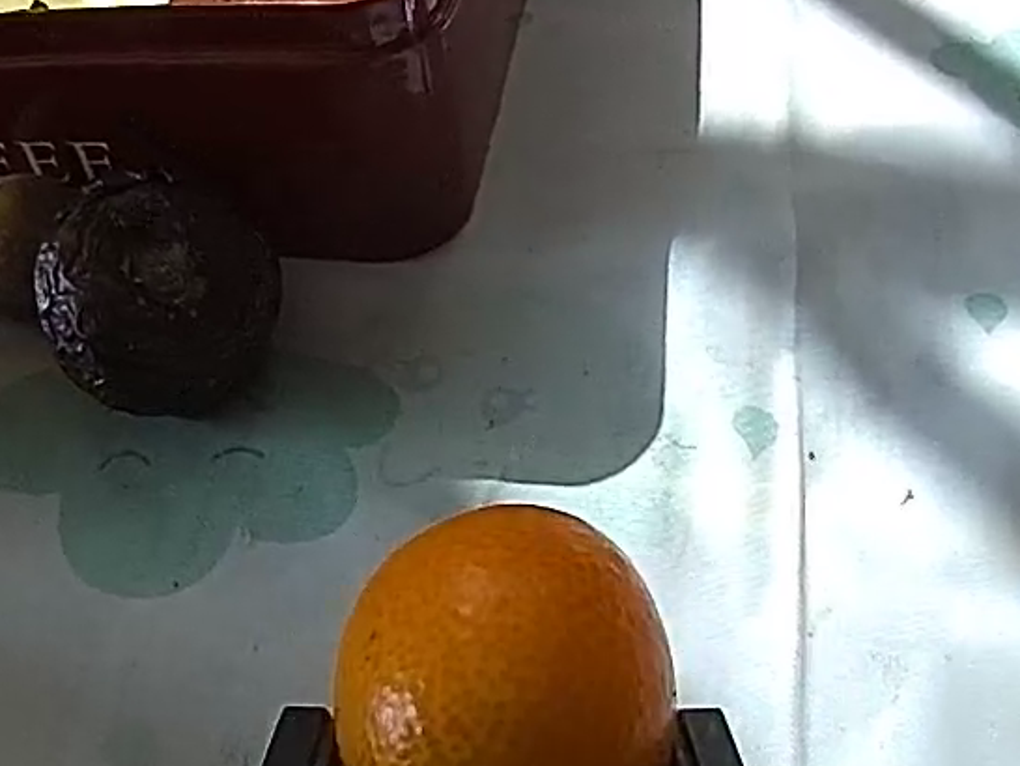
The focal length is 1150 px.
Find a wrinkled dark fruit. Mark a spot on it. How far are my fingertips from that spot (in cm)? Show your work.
Where the fingertips would meet: pixel (508, 764), depth ≈ 12.9 cm
Wrinkled dark fruit: pixel (155, 288), depth ≈ 16.2 cm
Ahead = object depth − fingertip depth = 16.2 − 12.9 = 3.3 cm
Right of the fingertips ≈ -5.1 cm
Down from the fingertips ≈ -6.0 cm
Distance = √(ahead² + right² + down²) = √(3.3² + (-5.1)² + (-6.0)²) = 8.5 cm
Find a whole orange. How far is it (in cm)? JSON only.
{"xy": [499, 694], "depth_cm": 10.1}
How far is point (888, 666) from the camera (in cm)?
14.6
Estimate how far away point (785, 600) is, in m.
0.152
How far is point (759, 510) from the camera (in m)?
0.160
